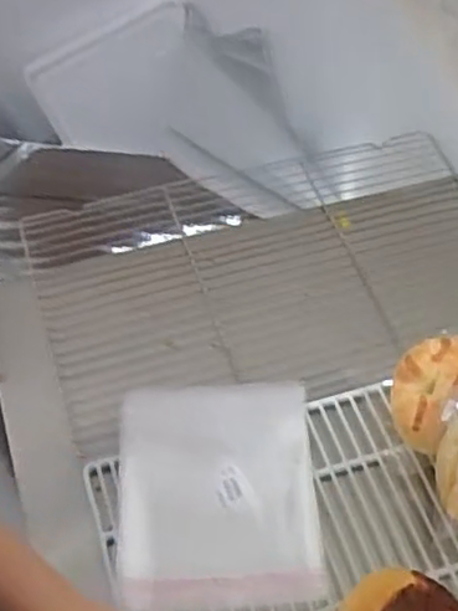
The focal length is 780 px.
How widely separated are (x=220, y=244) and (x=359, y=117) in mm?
418

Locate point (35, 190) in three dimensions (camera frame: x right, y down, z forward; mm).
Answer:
(-291, -172, 1206)

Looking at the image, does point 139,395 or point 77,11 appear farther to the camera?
point 77,11

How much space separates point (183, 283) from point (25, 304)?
0.162 metres

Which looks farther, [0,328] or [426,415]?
[0,328]

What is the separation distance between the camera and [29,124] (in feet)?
3.821

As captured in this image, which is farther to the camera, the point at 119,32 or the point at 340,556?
the point at 119,32

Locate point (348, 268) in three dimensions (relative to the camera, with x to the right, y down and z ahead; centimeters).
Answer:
(13.1, -4.0, 85.7)

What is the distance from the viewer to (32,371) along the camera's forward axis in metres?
0.769

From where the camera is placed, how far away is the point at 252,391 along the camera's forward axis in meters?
0.740

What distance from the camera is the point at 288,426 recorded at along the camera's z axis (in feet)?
2.353

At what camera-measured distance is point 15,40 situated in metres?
1.101

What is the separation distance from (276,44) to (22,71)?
373 millimetres

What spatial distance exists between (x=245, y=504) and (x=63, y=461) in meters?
0.175

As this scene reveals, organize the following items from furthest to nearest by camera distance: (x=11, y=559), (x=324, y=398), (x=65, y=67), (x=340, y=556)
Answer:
(x=65, y=67) > (x=324, y=398) > (x=340, y=556) > (x=11, y=559)

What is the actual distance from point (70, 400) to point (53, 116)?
538 mm

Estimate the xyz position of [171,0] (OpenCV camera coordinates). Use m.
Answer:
(-0.079, -0.425, 1.124)

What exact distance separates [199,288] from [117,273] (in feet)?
0.289

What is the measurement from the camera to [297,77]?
121.8 cm

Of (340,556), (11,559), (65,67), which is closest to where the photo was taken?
(11,559)

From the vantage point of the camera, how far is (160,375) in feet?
2.541

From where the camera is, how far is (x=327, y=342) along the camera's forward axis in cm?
80.3

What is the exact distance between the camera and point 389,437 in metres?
0.734
